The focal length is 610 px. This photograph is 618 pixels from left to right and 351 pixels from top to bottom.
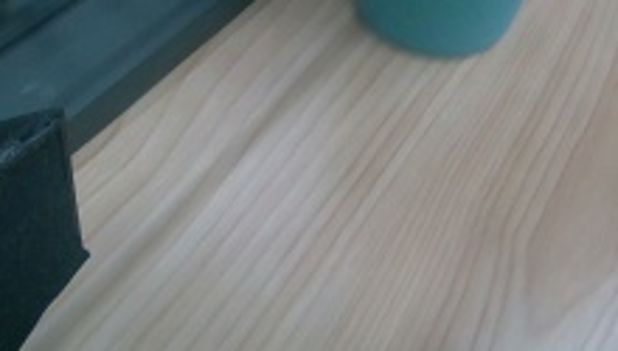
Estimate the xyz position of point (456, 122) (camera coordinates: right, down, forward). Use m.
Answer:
(0.047, -0.017, 0.192)

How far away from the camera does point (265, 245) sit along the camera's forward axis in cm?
16.6

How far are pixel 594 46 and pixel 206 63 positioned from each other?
13.7 centimetres

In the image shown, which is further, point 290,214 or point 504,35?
point 504,35

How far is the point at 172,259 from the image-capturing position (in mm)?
163

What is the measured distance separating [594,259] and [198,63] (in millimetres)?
134

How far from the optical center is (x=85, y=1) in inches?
7.36

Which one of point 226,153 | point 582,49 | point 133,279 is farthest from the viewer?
point 582,49

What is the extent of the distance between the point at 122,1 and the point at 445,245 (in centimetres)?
12.4

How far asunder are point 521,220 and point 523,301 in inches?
0.95

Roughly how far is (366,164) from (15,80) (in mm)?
103

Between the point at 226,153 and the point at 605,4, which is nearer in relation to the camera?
the point at 226,153

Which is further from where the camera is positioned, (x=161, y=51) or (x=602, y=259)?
(x=161, y=51)

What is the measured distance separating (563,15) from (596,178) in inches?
2.89

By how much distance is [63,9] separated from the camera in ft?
0.60

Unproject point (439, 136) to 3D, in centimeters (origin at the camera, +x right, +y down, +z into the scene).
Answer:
(4.1, -1.2, 18.9)

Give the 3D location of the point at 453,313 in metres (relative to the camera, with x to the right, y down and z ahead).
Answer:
(0.037, 0.034, 0.158)

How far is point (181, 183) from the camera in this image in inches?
6.94

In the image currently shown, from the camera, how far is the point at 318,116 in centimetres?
19.1

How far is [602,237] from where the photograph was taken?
171 mm

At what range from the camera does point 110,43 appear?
0.600ft

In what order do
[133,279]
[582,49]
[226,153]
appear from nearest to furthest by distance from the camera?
[133,279] < [226,153] < [582,49]

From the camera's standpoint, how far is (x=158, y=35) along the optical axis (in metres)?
0.19
